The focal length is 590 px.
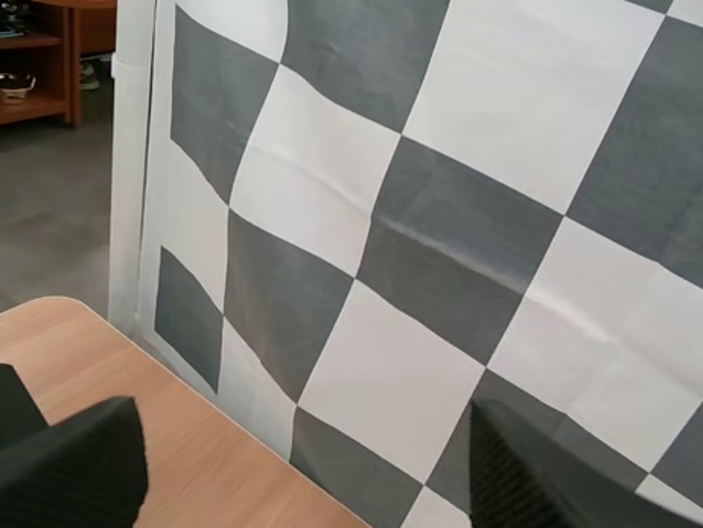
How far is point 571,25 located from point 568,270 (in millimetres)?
183

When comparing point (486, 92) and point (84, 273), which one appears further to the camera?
point (84, 273)

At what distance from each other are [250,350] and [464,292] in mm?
289

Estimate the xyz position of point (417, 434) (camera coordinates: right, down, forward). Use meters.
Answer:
(0.066, 0.170, 0.586)

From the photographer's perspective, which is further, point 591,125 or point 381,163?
point 381,163

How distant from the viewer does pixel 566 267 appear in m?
0.46

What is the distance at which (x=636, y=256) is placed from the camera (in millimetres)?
430

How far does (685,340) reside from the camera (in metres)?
0.42

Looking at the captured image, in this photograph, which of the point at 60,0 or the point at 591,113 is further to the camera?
the point at 60,0

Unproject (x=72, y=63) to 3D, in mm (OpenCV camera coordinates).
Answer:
(-1111, -801, 2372)

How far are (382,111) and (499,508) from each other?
45.1 cm

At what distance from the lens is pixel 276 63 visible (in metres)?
0.56

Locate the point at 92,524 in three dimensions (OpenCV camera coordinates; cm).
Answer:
(-4.2, 4.3, 9.7)

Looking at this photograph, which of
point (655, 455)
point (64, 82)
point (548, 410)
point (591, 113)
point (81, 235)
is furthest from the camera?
point (64, 82)

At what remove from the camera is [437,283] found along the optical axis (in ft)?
1.75

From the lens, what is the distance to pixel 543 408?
0.51 metres

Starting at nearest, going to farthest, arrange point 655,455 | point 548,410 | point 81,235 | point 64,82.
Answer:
point 655,455, point 548,410, point 81,235, point 64,82

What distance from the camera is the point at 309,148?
0.56 metres

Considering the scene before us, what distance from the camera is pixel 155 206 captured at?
0.77 metres

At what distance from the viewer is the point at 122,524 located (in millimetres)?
107

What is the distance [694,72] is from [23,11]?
103.61 inches

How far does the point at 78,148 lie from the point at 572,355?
240.2 centimetres

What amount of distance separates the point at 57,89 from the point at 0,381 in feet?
7.90
